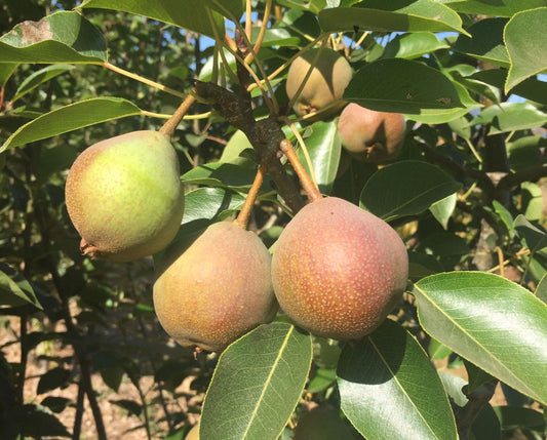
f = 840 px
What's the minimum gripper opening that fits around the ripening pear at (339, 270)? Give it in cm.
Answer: about 6.8 centimetres
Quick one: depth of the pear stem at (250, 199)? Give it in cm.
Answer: about 47.4 centimetres
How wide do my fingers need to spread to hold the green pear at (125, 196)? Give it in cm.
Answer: about 6.2 centimetres
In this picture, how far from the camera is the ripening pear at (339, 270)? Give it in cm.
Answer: about 41.2 centimetres
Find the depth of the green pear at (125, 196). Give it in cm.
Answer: about 42.3 centimetres
